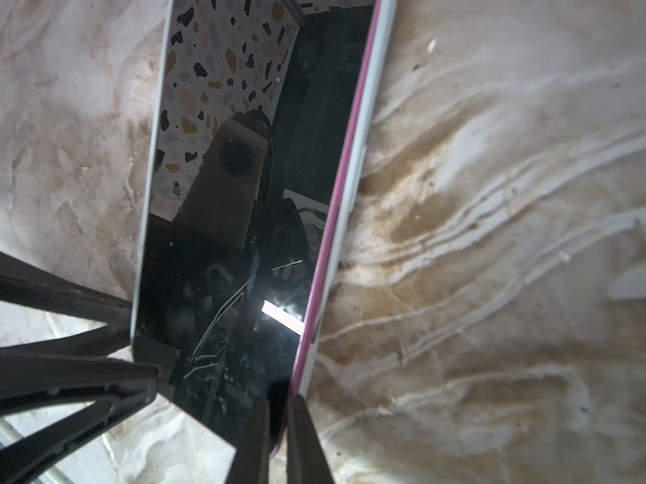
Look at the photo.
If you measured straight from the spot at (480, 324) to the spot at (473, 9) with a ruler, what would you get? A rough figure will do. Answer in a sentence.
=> In the real scene, the spot at (480, 324) and the spot at (473, 9) are separated by 8 cm, point to point.
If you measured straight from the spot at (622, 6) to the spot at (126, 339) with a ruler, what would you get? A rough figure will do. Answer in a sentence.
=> In the real scene, the spot at (622, 6) and the spot at (126, 339) are separated by 18 cm, point to point.
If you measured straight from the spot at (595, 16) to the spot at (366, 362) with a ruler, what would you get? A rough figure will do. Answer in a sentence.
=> In the real scene, the spot at (595, 16) and the spot at (366, 362) are separated by 10 cm, point to point.
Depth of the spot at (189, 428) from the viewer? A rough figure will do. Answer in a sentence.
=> The estimated depth of the spot at (189, 428) from the camera is 13 cm.
